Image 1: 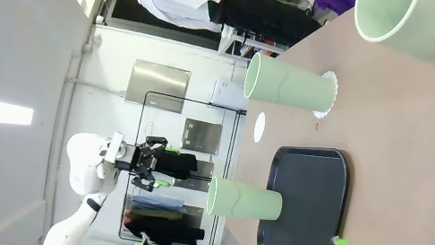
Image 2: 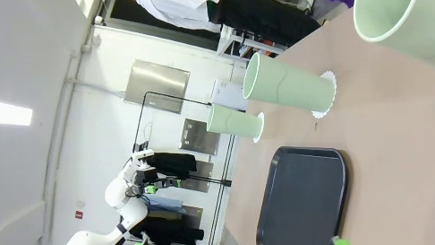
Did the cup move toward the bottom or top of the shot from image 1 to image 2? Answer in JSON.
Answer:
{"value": "top"}
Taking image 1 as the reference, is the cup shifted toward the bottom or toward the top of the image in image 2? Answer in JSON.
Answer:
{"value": "toward the top"}
